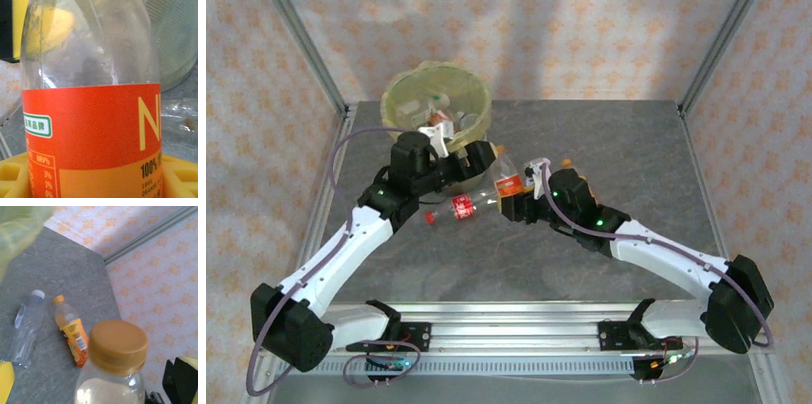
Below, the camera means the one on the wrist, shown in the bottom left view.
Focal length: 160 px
Is the barcode seen at 80,340 leftwards compared to the claw? Return a boolean. Answer: True
Robot self-check: advance 0.7 m in gripper direction; still short of the barcode seen at 80,340? Return a boolean. Answer: False
